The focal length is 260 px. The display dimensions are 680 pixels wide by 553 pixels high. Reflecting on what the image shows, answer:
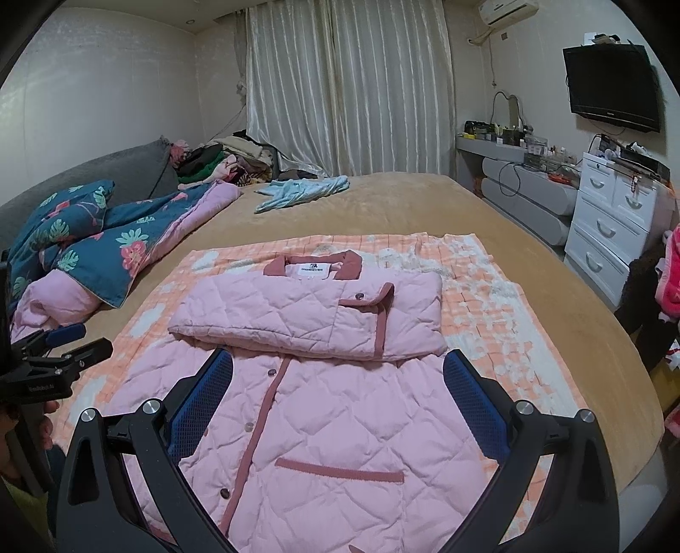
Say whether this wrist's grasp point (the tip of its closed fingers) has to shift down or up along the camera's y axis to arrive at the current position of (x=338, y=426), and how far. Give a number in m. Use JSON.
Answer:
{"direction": "down", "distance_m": 0.138}

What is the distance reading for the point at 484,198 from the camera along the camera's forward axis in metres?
2.028

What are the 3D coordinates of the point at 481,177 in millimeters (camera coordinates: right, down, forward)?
(1452, -1035, 2217)

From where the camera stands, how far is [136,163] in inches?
55.15

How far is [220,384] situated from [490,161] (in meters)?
2.360

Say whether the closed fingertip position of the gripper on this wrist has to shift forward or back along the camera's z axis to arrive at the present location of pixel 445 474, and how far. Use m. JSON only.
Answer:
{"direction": "forward", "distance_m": 0.067}

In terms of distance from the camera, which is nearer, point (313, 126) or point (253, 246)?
point (253, 246)

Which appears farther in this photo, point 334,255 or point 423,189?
point 423,189

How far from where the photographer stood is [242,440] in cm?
26.0

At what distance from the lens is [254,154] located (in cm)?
211.4

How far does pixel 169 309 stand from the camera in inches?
22.67

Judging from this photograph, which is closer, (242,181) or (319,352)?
(319,352)

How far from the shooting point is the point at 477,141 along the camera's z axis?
1.946 meters

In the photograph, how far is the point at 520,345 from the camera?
1.182 feet

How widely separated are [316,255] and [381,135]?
7.435 feet

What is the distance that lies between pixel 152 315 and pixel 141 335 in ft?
0.275

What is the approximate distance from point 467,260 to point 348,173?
232.8 cm

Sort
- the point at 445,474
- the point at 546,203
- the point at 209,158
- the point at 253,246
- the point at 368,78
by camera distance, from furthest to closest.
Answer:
the point at 368,78
the point at 209,158
the point at 546,203
the point at 253,246
the point at 445,474

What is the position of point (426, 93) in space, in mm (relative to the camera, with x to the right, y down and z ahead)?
(909, -1920, 2084)

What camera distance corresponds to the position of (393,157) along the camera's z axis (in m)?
2.517

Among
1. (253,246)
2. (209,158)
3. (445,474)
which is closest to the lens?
(445,474)

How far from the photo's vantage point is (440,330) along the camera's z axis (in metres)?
0.390

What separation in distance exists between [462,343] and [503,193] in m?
1.702

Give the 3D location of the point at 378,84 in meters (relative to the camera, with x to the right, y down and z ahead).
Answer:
(0.409, -1.978, 2.083)

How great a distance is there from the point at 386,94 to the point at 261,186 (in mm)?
1682

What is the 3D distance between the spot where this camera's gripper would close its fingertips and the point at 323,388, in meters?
0.231

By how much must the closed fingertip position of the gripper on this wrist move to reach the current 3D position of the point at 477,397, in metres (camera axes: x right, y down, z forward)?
(0.048, 0.006, -0.053)
